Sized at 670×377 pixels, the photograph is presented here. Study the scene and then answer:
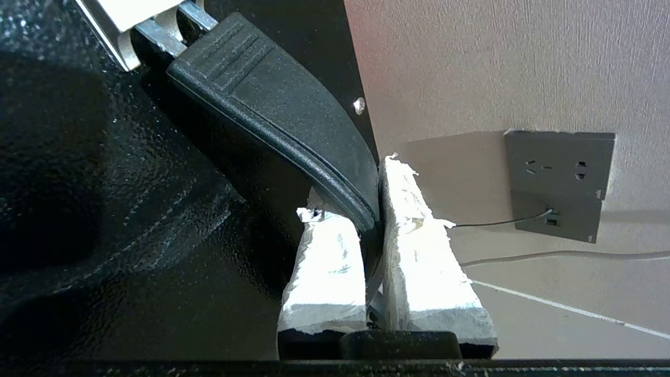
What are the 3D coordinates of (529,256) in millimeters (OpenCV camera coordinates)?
(285, 98, 497)

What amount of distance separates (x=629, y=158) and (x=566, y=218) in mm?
107

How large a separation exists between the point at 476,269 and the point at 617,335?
227mm

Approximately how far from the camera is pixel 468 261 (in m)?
0.579

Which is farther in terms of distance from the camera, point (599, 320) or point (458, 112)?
point (599, 320)

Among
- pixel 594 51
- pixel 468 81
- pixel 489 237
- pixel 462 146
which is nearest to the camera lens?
pixel 594 51

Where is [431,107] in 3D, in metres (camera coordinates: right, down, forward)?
(0.100, -0.089, 0.361)

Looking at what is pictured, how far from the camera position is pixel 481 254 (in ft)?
1.791

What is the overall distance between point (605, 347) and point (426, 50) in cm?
54.8

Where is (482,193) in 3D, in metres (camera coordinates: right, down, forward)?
(0.186, 0.004, 0.433)

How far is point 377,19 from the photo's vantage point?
0.309m

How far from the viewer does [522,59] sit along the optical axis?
0.283m

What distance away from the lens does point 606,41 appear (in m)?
0.248

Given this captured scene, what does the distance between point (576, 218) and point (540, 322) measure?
0.946ft

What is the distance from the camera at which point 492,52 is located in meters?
0.289

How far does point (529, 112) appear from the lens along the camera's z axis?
319 mm

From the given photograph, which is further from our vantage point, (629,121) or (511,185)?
(511,185)

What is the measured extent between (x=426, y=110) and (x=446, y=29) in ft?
0.303

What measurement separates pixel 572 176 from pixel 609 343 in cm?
36.0

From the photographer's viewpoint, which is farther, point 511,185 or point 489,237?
point 489,237

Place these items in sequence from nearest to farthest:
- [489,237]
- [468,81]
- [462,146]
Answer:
[468,81] → [462,146] → [489,237]

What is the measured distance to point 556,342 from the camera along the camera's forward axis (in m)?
0.557

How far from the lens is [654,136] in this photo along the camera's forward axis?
11.33 inches
